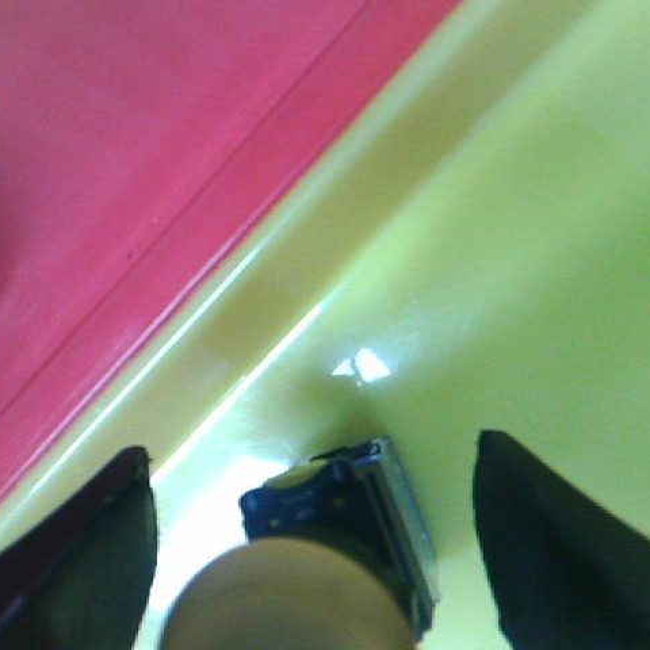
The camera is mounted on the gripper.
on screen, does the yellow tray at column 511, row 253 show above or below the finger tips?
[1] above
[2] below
1
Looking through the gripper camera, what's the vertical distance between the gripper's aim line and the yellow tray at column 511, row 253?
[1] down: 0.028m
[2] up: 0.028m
2
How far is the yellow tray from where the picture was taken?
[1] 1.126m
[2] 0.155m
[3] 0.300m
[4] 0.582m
2
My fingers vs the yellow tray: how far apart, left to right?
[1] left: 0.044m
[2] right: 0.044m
2
